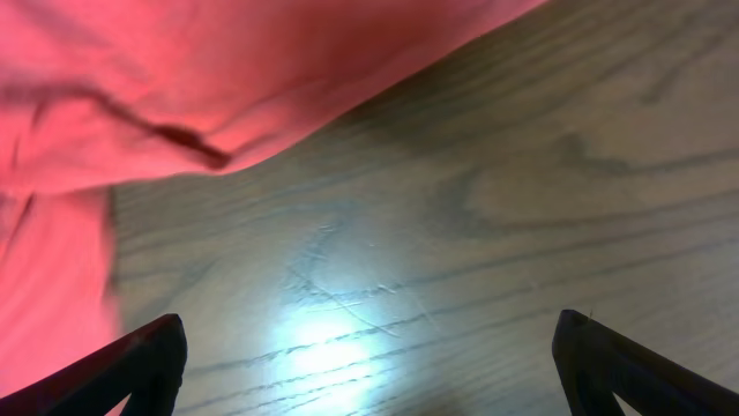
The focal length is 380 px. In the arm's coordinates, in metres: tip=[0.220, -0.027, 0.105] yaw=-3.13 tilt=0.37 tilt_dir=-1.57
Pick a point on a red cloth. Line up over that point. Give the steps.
Red cloth: at (129, 71)
Where the gripper would land: (366, 255)
Gap right in the picture ~ -0.130 m
Gap up in the picture ~ 0.102 m
Picture right, in the arm's axes = (cos(yaw), sin(yaw)) = (cos(-3.13), sin(-3.13)) = (-1.000, -0.012)
Picture up, in the arm's axes = (-sin(yaw), cos(yaw)) = (0.012, -1.000)
Move = gap right * picture right + gap up * picture up = -0.130 * (-1.000, -0.012) + 0.102 * (0.012, -1.000) = (0.131, -0.100) m
New position = tip + move = (0.220, -0.027) + (0.131, -0.100) = (0.351, -0.127) m
Distance to move = sqrt(0.131**2 + (-0.100)**2) = 0.165 m
Lined up to begin with (within 0.02 m)? 0.165 >= 0.02, so no
